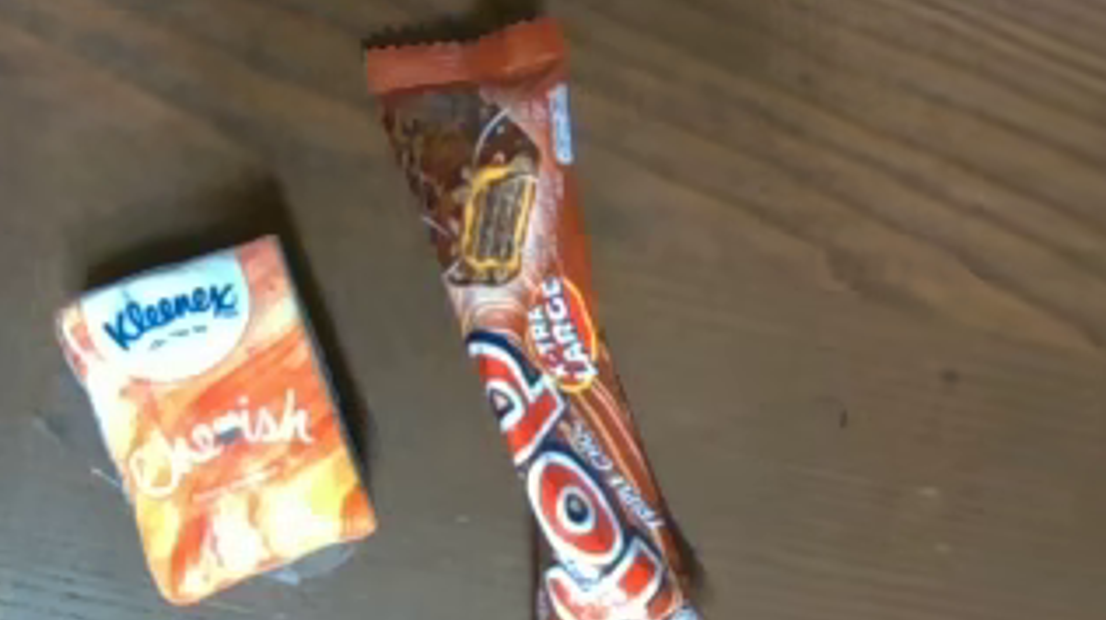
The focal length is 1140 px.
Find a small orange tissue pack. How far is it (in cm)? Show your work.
Position in the image: (190, 345)
Opposite edges: (161, 269), (270, 569)
Size in the image = sqrt((270 - 161)^2 + (569 - 269)^2) = 319 px
True size: about 7.2 cm
Depth = focal length * true size / size in the image = 1140 * 7.2 / 319 = 25.7 cm
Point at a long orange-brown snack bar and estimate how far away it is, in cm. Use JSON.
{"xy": [470, 96], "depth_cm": 27.8}
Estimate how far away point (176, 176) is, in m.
0.283
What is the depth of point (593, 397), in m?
0.297
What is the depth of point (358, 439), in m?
0.300
